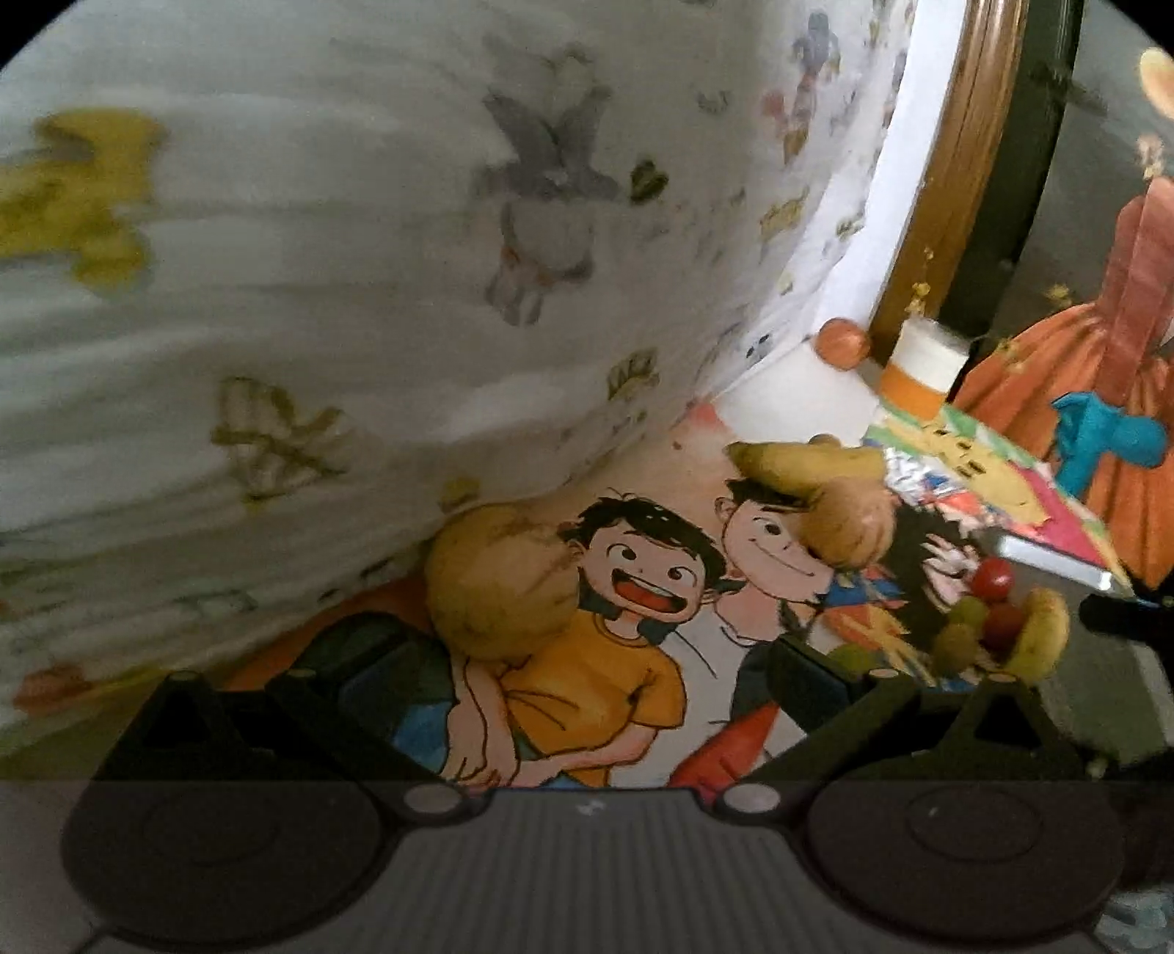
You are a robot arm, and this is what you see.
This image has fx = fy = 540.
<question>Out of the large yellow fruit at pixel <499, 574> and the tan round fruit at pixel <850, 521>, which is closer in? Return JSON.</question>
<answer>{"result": "large yellow fruit"}</answer>
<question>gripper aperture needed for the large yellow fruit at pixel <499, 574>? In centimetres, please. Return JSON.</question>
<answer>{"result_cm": 4.9}</answer>
